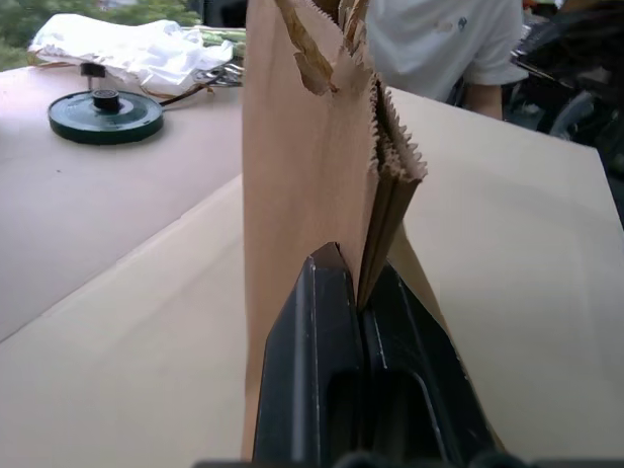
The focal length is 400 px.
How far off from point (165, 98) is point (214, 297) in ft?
1.22

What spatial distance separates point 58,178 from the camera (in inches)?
13.13

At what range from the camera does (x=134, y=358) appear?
0.729ft

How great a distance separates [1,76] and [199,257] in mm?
414

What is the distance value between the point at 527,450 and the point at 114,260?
284 millimetres

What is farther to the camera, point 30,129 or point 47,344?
point 30,129

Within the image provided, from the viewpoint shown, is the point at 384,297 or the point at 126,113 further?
the point at 126,113

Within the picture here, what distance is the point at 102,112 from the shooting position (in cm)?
43.2

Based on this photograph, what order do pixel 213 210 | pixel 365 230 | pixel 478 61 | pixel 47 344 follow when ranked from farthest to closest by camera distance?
pixel 478 61
pixel 213 210
pixel 47 344
pixel 365 230

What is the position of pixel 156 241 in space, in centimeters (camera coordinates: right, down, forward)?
(-11.5, 0.6, 29.1)

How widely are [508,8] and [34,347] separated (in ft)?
3.23

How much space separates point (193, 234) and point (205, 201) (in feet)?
0.14

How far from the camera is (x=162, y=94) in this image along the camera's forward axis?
52.7 cm

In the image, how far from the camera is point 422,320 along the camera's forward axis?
0.07 metres

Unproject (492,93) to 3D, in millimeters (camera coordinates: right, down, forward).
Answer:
(412, -322, 911)

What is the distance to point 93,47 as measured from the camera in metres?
0.56

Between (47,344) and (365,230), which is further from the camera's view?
(47,344)

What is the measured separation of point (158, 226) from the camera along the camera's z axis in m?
0.30

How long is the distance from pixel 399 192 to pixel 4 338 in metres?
0.25

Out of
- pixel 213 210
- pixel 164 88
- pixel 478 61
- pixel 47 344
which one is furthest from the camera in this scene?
pixel 478 61

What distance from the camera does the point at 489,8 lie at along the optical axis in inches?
32.24

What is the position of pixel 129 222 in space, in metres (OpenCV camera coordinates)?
(-0.140, -0.009, 0.302)

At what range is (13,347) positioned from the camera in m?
0.21
